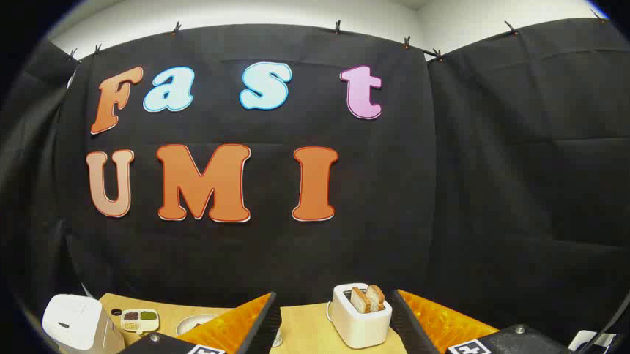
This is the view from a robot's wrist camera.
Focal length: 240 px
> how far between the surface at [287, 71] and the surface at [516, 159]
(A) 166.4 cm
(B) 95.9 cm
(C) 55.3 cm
(B) 95.9 cm
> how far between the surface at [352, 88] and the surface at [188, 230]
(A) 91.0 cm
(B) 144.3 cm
(A) 91.0 cm
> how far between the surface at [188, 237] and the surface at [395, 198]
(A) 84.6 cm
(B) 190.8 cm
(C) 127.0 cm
(A) 84.6 cm
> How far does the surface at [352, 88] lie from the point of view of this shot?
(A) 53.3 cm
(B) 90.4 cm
(B) 90.4 cm
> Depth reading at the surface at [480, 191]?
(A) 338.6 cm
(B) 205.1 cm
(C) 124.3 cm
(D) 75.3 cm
(D) 75.3 cm
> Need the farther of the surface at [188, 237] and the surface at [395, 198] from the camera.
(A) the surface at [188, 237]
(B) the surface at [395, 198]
(B) the surface at [395, 198]
